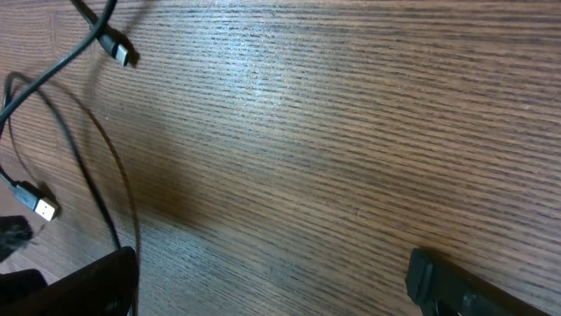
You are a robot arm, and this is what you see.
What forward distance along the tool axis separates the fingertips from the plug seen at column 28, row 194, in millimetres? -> 87 mm
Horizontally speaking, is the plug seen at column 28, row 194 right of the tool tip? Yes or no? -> no
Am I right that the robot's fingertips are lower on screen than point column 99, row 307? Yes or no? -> no
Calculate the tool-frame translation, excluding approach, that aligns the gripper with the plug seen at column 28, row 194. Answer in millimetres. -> 167 mm left, 29 mm down
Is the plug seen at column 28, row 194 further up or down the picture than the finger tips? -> up
